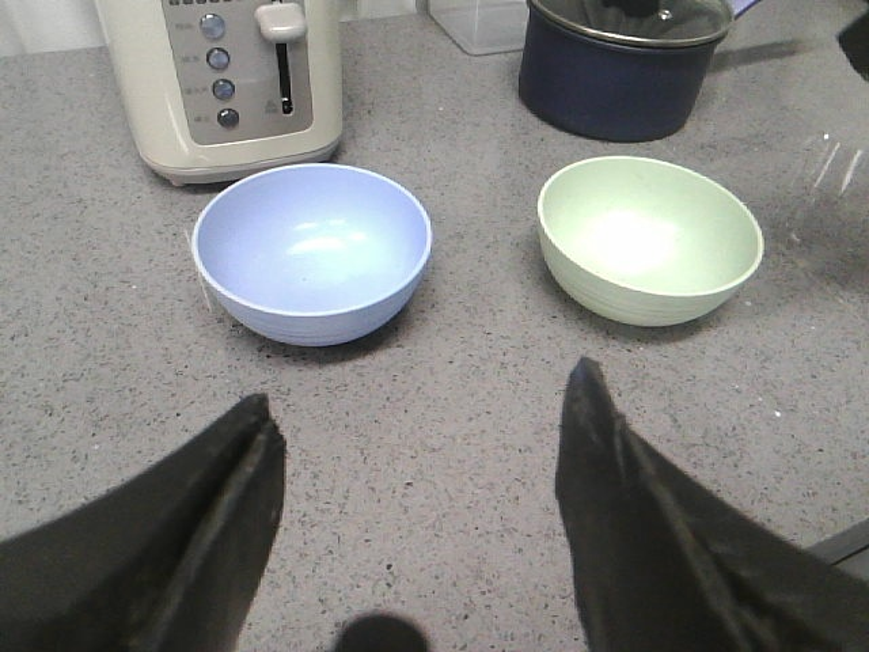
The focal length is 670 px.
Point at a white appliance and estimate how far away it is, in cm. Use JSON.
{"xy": [231, 82], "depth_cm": 43.1}
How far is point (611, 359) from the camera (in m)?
0.399
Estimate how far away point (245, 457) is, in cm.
9.2
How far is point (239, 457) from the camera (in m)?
0.090
